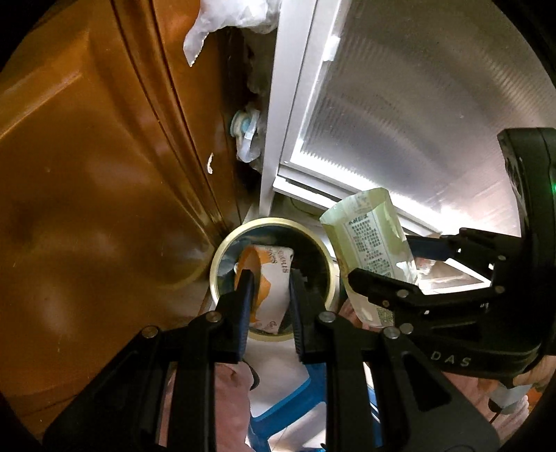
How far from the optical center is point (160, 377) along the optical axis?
5.0 centimetres

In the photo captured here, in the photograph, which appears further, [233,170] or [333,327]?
[233,170]

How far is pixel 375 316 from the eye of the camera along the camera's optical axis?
130 millimetres

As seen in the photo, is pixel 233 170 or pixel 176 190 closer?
pixel 176 190

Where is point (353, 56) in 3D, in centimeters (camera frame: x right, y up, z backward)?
(5.0, 10.2, -9.9)

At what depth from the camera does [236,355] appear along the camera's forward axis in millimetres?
64

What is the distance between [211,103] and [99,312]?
0.180 m

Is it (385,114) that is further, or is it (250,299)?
(385,114)

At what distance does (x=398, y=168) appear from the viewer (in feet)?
0.573

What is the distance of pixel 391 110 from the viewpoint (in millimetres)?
125

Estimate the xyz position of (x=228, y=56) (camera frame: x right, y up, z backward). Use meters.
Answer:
(-0.036, 0.129, -0.134)

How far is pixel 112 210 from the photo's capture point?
0.098 meters

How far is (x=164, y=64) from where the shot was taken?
0.081 metres

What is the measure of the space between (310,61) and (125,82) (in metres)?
0.107

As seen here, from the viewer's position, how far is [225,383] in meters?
0.311

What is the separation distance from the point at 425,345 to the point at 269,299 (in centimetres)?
8.5

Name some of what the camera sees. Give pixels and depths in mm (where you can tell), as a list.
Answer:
- pale green milk tea sleeve [368, 243]: 138 mm
- crumpled orange-and-white wrapper [269, 274]: 116 mm
- white plastic bag [229, 21]
- brown wooden cabinet door [104, 174]: 82 mm
- blue stool [285, 406]
- round bin [222, 250]: 391 mm

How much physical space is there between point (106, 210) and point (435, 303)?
18.4 centimetres
